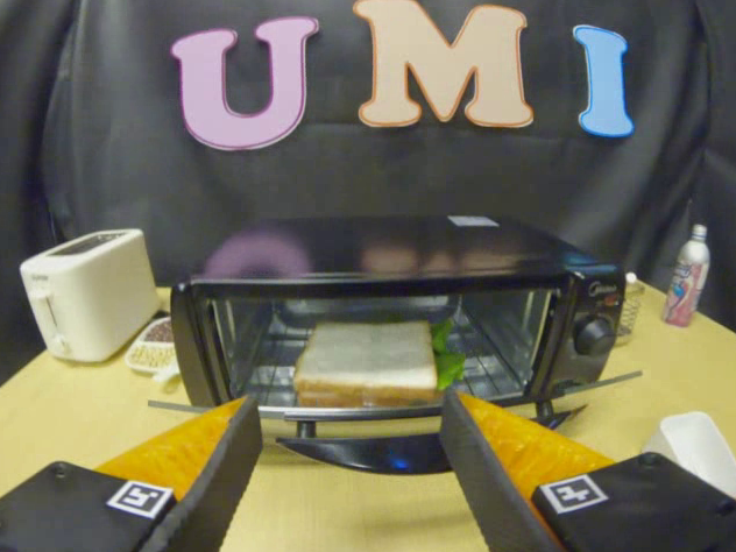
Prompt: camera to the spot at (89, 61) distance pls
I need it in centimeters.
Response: about 56 centimeters

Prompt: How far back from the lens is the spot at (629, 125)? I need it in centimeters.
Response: about 67 centimeters

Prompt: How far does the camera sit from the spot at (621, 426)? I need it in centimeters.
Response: about 31 centimeters

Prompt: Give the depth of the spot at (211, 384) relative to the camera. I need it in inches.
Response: about 10 inches

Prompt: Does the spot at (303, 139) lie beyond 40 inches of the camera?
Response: nope

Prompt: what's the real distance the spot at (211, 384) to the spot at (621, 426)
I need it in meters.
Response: about 0.41 meters

